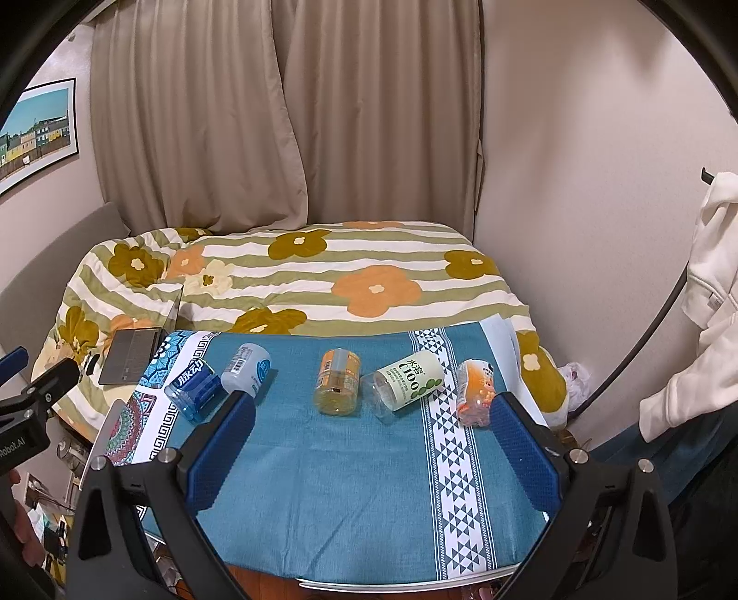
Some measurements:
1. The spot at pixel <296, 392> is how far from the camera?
41.8 cm, roughly.
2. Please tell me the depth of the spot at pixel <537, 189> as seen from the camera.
Estimated at 85.3 cm.
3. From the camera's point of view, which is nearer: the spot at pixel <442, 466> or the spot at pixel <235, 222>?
The spot at pixel <442, 466> is closer.
